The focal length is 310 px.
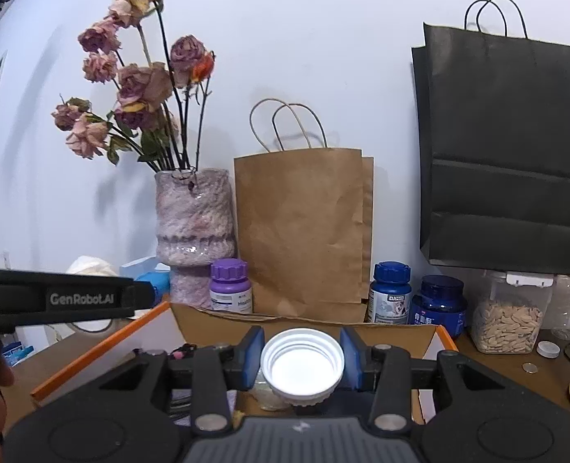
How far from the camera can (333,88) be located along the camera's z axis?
457mm

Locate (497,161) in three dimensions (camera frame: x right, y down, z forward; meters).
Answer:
(0.253, -0.091, 0.297)

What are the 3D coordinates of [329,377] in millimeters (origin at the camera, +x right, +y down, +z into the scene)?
(18, 60, 113)

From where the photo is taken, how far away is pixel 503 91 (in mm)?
283

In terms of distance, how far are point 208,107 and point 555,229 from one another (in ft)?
1.941

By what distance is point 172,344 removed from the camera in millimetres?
339

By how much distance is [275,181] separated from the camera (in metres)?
0.442

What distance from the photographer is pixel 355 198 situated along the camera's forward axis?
410mm

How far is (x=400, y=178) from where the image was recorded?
0.444 metres

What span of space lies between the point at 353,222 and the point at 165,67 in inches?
13.28

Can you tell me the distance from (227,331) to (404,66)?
471mm

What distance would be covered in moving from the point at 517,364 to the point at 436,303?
0.152 m

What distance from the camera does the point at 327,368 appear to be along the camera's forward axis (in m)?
0.118

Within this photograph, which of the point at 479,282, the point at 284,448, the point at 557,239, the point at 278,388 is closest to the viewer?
the point at 284,448

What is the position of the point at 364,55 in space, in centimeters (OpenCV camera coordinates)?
(12.4, -29.4, 43.1)

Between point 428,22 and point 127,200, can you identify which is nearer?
point 428,22

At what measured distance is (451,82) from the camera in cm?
30.9

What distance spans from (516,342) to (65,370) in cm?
52.5

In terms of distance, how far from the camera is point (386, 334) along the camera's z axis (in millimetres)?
301

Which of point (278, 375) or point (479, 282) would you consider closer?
point (278, 375)

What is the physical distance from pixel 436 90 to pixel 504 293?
0.895 feet

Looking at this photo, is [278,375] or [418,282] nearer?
[278,375]

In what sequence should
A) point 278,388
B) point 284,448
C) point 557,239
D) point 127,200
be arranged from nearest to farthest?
point 284,448 → point 278,388 → point 557,239 → point 127,200
